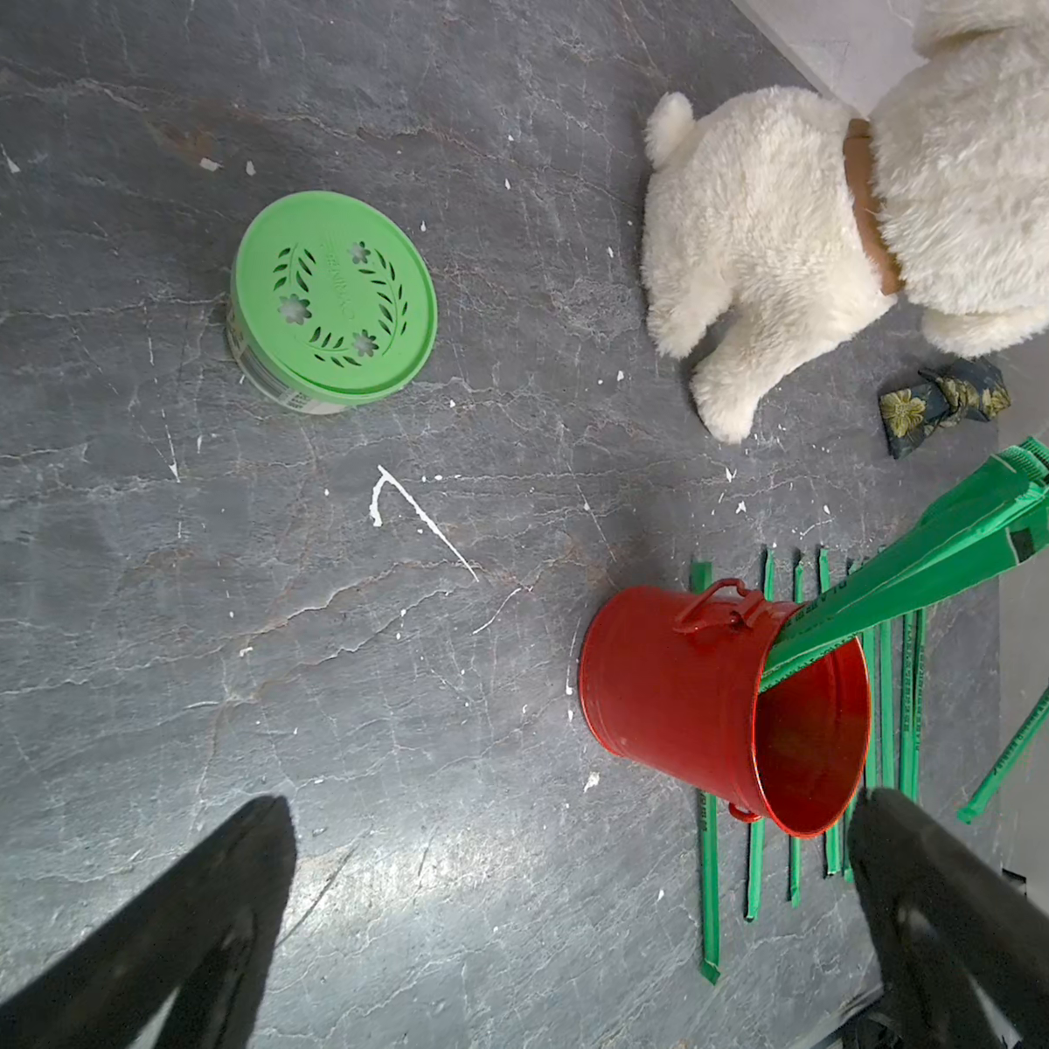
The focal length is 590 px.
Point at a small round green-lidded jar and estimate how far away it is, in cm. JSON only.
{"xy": [331, 298], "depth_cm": 20.2}
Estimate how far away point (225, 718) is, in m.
0.220
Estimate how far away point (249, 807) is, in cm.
8.8
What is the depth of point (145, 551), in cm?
20.7
